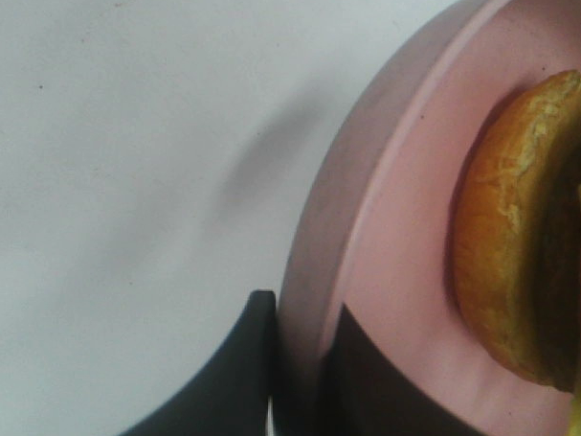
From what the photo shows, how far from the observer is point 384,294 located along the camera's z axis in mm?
137

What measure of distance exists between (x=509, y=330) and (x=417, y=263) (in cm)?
3.2

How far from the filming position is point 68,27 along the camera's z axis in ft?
0.647

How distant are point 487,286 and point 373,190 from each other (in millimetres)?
77

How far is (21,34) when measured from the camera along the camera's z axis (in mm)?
187

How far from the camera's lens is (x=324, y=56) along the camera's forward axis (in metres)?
0.280

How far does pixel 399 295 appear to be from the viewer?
5.56 inches

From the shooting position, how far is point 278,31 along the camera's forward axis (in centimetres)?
25.9

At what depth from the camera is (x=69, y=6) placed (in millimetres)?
197

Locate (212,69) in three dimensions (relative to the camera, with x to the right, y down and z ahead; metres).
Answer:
(-0.039, -0.074, 0.237)

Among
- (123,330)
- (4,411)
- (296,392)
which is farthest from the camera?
(123,330)

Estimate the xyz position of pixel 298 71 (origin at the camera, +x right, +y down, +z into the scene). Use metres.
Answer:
(0.004, -0.083, 0.269)

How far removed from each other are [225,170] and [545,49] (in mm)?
150

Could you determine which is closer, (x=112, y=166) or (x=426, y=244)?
(x=426, y=244)

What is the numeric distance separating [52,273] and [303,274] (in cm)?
14.6

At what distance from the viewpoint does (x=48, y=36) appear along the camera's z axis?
193 millimetres

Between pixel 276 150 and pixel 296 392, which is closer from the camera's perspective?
pixel 296 392

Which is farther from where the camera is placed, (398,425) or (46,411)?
(46,411)

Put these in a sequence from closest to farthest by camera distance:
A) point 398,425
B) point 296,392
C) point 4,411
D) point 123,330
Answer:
point 398,425 → point 296,392 → point 4,411 → point 123,330

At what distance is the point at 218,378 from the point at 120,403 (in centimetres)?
16.5

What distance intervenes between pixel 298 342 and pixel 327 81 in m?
0.218

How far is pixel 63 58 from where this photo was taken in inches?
7.75

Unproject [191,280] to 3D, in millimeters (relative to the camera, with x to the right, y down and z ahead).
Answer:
(-49, 31, 237)
